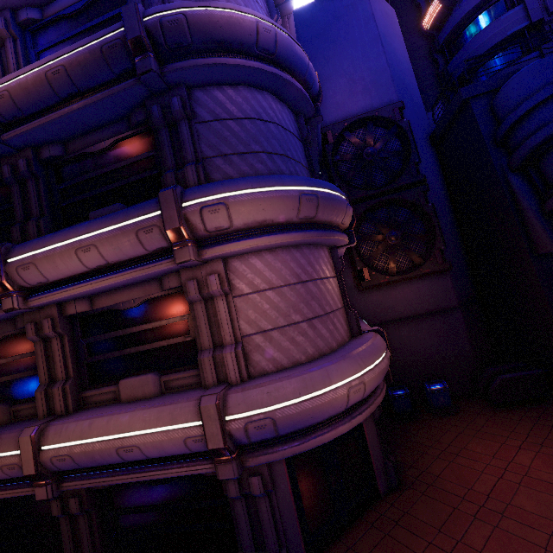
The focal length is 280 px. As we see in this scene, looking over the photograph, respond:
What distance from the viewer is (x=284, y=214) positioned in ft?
21.7

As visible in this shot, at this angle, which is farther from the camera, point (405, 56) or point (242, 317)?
point (405, 56)

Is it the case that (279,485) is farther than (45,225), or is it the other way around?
(45,225)

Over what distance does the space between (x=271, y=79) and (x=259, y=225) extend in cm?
447

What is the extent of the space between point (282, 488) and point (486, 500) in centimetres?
546

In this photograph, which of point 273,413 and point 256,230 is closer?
point 273,413

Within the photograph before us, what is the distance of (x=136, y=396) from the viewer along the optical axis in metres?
7.16

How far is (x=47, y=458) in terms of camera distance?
652 centimetres

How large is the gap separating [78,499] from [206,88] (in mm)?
11313

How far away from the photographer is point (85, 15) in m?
8.53

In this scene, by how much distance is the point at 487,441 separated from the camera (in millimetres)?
9531

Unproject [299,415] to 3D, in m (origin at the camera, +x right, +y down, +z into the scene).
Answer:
(0.48, 2.90, 5.79)

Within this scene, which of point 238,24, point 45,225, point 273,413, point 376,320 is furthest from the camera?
point 376,320

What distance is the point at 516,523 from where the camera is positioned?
255 inches

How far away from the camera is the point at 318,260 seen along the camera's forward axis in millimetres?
8062

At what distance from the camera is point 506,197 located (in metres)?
11.1

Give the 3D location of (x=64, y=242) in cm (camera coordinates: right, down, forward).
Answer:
(-521, -84, 679)

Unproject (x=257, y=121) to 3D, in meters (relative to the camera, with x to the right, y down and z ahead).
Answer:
(-0.52, -4.32, 7.71)

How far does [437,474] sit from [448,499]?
1029mm

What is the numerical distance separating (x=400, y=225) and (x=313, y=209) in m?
8.17

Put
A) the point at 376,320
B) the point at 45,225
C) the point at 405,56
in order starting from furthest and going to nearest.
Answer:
the point at 405,56 → the point at 376,320 → the point at 45,225

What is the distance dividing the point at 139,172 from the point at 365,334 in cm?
833

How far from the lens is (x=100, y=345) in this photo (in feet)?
25.9
